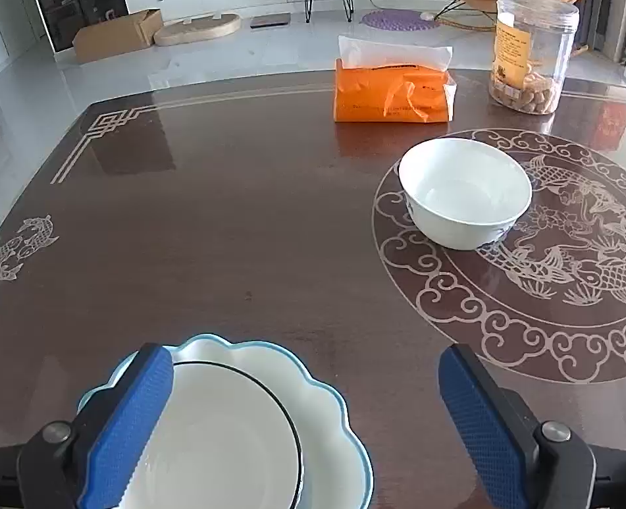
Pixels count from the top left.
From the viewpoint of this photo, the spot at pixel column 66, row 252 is 373 mm away.
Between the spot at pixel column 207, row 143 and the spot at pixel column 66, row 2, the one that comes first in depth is the spot at pixel column 207, row 143.
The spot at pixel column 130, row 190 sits 431 mm from the camera.
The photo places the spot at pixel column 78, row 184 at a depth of 451 mm.
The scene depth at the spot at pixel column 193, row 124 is 513 mm.
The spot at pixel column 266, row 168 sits 430 mm from the camera.
